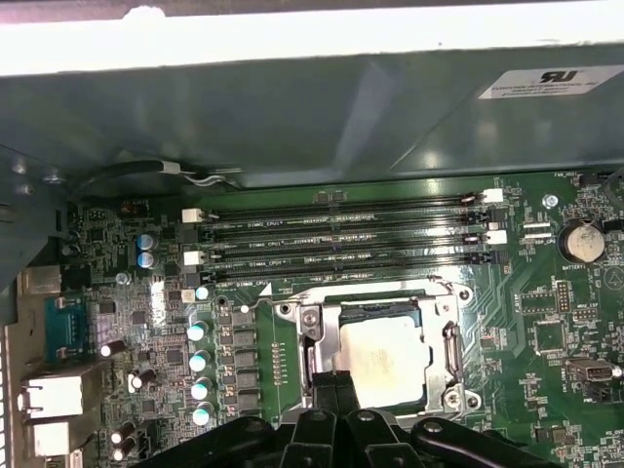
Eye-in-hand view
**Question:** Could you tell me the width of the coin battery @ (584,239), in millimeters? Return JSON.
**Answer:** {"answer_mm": 24}

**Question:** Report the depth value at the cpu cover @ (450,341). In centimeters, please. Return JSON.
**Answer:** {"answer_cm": 20}

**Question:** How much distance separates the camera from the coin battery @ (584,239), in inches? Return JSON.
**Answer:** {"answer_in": 8}

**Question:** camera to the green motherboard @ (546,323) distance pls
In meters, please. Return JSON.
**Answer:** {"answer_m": 0.20}

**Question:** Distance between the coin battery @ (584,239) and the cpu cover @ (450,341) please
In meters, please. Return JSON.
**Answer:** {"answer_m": 0.09}

